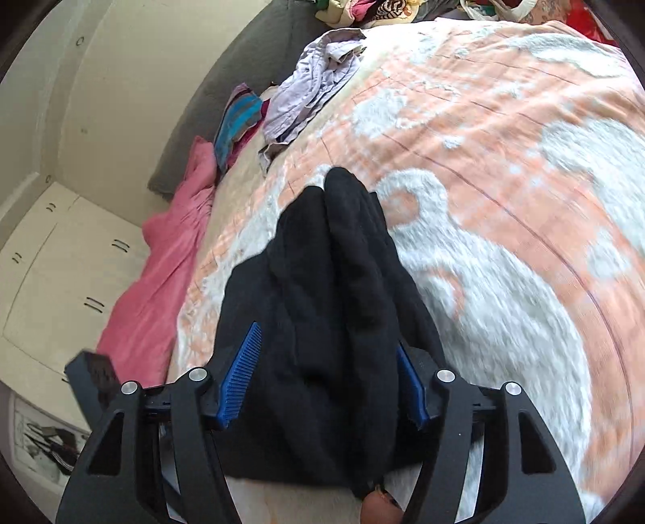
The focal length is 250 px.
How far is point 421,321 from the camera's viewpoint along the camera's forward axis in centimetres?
11.6

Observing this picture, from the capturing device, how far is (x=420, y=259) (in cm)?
16.5

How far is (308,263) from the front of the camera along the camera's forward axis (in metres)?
0.163

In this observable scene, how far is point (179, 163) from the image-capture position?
1835 millimetres

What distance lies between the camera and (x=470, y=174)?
0.155 metres

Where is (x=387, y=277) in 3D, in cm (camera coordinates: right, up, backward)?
(3.8, -0.7, -13.7)

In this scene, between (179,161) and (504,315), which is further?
(179,161)

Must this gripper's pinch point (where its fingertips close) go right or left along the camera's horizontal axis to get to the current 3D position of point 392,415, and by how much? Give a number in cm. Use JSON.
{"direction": "right", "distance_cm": 2.9}

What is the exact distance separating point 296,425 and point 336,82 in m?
0.713

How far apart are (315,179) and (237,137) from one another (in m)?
1.403

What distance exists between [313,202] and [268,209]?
11.53 inches

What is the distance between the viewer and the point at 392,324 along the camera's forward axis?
0.361 feet

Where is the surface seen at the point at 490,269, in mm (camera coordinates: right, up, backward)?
(99, -3, -120)

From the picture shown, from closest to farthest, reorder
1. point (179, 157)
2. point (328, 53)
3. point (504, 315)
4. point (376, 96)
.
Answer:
point (504, 315) → point (376, 96) → point (328, 53) → point (179, 157)

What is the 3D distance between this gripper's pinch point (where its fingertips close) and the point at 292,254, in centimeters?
7.0

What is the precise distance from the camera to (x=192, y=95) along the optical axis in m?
1.556

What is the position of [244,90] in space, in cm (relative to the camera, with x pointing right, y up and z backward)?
(-51.3, 117.3, -131.5)

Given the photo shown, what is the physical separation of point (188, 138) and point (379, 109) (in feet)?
6.657

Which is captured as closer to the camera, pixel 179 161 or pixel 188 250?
pixel 188 250

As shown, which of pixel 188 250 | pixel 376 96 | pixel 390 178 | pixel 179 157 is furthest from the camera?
pixel 179 157

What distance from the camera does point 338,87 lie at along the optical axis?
0.522m

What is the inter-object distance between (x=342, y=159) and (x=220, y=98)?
5.964ft

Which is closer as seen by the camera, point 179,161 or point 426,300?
point 426,300

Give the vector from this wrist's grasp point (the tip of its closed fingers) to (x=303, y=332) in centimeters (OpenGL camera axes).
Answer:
(-1.1, -0.2, -0.8)

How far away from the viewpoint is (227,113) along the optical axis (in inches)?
54.70

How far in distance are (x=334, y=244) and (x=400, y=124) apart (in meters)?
0.196

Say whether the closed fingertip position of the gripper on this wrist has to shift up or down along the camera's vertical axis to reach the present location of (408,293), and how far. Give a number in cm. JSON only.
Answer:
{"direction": "up", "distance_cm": 2.1}
